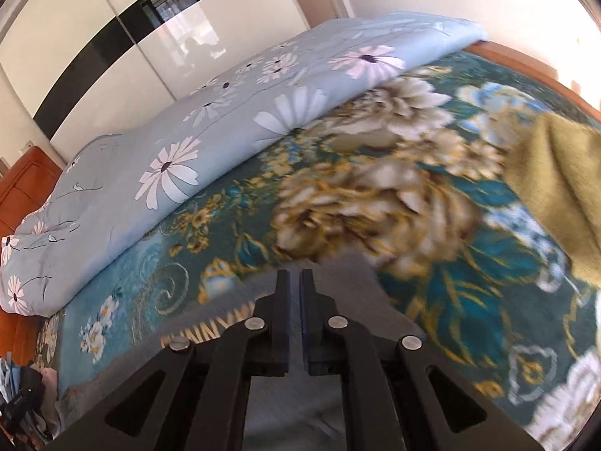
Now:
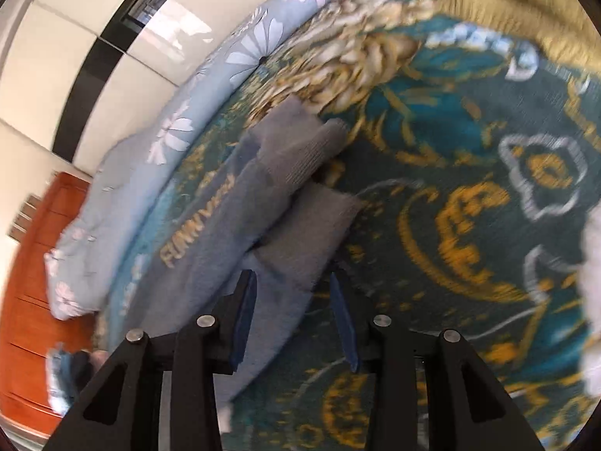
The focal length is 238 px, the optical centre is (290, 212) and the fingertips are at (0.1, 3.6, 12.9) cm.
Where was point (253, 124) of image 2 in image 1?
[288, 232]
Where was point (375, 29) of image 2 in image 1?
[437, 168]
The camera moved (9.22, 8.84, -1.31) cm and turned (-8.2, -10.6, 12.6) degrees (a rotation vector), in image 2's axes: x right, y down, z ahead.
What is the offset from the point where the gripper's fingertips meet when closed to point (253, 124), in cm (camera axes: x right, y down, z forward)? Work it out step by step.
Match in image 1: (288, 232)
Lens distortion: small
Corrected for the turn = (288, 232) rotated by (8.2, 10.6, -12.6) degrees = (333, 193)
Shift in x = 333 - 253 = 80 px
Pixels from centre = 333 - 290 = 43 px
Depth = (focal length × move right - pixels from centre × move ahead) / shift = (238 × 9.22 - 43 × (-1.31)) / 80 = (2194.36 - (-56.33)) / 80 = 2250.69 / 80 = 28.1 cm
Right of the camera ≈ -4.6 cm
Down from the camera ≈ -11.0 cm
From the fingertips = (right, down, depth) - fingertips = (-4.6, -11.0, 28.1) - (0.1, 3.6, 12.9) = (-4.7, -14.6, 15.2) cm
Between the fingers? no
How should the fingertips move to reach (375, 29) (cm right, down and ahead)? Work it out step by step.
Match in image 1: (437, 168)
Lens distortion: significant, but it mostly cancels in the depth
Corrected for the turn = (437, 168) rotated by (8.2, 10.6, -12.6) degrees = (496, 79)
Shift in x = 496 - 375 = 121 px
Pixels from centre = 496 - 290 = 206 px
Depth = (focal length × move right - pixels from centre × move ahead) / shift = (238 × 9.22 - 206 × (-1.31)) / 121 = (2194.36 - (-269.86)) / 121 = 2464.22 / 121 = 20.4 cm
Right of the camera ≈ 9.9 cm
Down from the camera ≈ -21.3 cm
From the fingertips = (right, down, depth) - fingertips = (9.9, -21.3, 20.4) - (0.1, 3.6, 12.9) = (9.8, -24.9, 7.5) cm
Between the fingers? no
